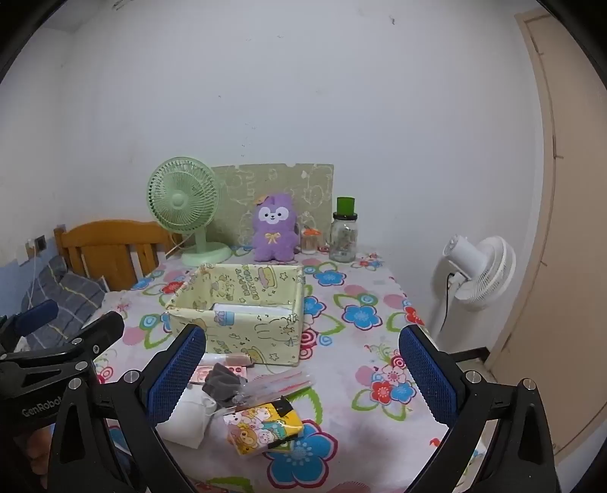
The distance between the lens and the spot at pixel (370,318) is 43.4cm.
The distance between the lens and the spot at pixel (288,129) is 67.2cm.
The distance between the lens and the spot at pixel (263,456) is 19.0cm.
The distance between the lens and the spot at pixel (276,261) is 69.0cm.
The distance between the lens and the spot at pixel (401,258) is 82.7cm.
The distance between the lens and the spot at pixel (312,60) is 56.9cm.
